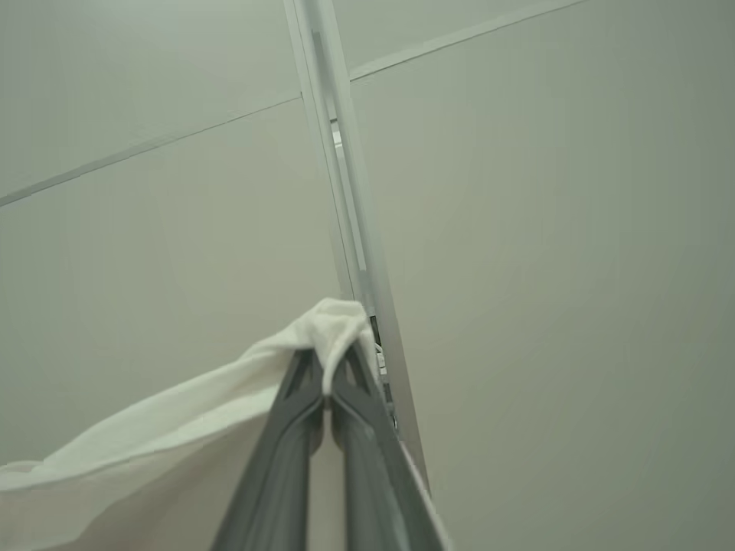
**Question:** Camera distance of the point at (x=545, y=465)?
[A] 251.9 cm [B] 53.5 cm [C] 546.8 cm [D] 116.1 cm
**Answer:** [B]

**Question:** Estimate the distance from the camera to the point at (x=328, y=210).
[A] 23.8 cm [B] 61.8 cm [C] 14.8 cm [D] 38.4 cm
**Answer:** [B]

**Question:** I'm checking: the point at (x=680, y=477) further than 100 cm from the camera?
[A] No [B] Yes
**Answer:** [A]

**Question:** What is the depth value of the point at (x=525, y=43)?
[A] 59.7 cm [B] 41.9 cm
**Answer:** [A]

